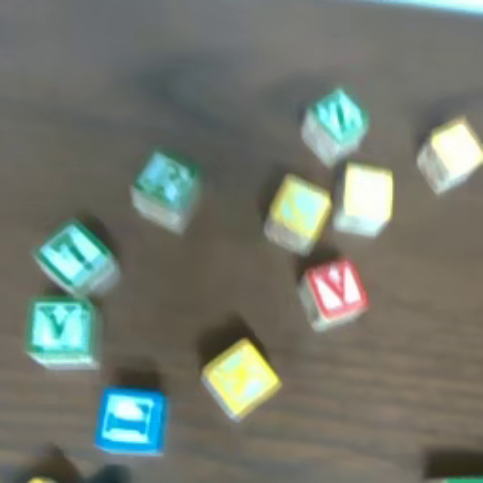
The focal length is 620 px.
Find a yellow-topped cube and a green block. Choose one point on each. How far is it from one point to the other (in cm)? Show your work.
Yellow-topped cube: at (242, 380), depth ≈ 33.1 cm
Green block: at (61, 323), depth ≈ 31.9 cm
Offset across the image ≈ 9.8 cm
Depth offset = 33.1 − 31.9 = 1.2 cm
Straight-line distance = √(offset across the image² + depth offset²) = √(9.8² + 1.2²) = 9.9 cm
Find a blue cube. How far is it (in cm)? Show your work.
Location: (133, 416)
Opposite edges: (99, 418), (164, 426)
Span in the image = √((164 − 99)² + (426 − 418)²) = 65 px
Actual span ≈ 3.3 cm
Depth = focal length × actual span ÷ span in the image = 620 × 3.3 ÷ 65 = 31.5 cm
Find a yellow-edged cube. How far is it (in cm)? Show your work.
Location: (451, 157)
Opposite edges: (423, 171), (476, 138)
Span in the image = √((476 − 423)² + (171 − 138)²) = 62 px
Actual span ≈ 4.1 cm
Depth = focal length × actual span ÷ span in the image = 620 × 4.1 ÷ 62 = 41.0 cm
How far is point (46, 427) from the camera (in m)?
0.33
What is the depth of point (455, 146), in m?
0.41
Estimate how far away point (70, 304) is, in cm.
32.4
